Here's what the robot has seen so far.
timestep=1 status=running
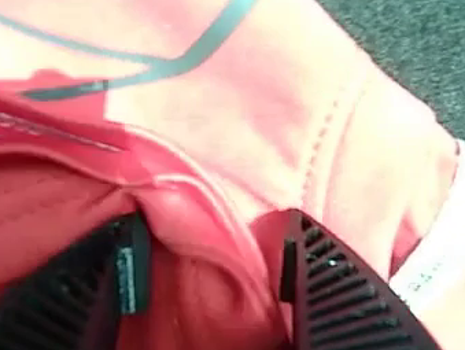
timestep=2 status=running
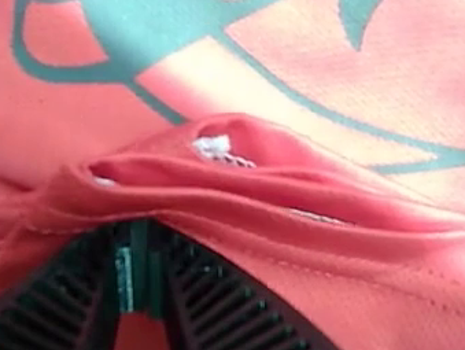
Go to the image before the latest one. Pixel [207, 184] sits 13 cm from the camera.
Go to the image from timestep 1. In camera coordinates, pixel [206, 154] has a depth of 13 cm.
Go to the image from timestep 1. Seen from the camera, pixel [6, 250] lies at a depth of 12 cm.
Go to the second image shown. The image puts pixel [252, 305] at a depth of 10 cm.
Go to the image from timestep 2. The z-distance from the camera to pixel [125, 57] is 13 cm.
